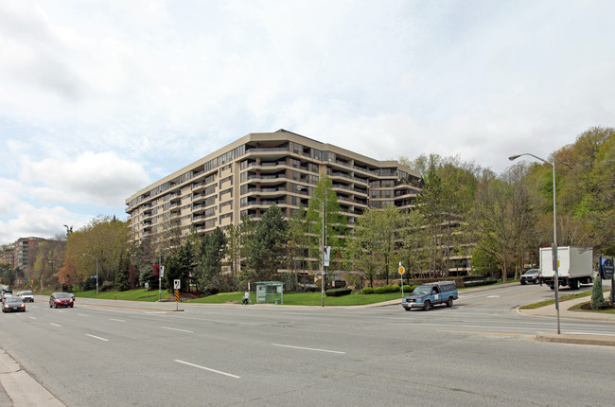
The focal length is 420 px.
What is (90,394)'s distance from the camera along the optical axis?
8.39 metres

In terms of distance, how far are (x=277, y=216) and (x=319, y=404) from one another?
2134 inches

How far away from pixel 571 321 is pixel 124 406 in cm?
2027

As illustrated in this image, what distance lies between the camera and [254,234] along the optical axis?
6109cm

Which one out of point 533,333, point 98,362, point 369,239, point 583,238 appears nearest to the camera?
point 98,362

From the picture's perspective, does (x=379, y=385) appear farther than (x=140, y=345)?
No

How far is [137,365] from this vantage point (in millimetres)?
11219

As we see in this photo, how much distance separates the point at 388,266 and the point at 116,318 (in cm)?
2997

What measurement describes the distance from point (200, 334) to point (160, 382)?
9.22 m

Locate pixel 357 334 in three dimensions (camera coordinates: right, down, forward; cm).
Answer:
(193, 510, 1653)

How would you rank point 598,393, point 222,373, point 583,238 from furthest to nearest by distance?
point 583,238, point 222,373, point 598,393

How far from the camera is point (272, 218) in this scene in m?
60.6

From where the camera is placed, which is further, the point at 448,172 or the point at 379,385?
the point at 448,172

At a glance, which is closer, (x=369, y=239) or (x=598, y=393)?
(x=598, y=393)

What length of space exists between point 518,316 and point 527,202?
1472 inches

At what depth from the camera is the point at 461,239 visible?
2362 inches

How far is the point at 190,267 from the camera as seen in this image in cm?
7112

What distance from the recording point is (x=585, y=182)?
37594 millimetres

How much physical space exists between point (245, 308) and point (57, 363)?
2920 centimetres

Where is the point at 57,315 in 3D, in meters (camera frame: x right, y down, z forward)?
(-20.31, 9.10, 34.47)

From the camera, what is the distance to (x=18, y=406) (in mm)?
7699

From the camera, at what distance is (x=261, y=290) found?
4669cm

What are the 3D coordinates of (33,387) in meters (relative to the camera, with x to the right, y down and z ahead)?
(-5.93, 3.98, 9.19)
